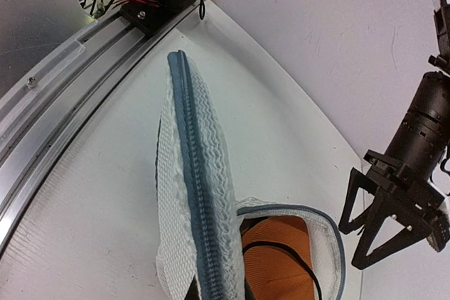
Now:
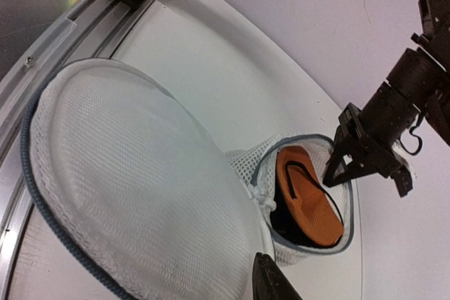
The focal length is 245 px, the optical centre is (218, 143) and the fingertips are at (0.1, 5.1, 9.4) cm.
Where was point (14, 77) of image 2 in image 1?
[15, 96]
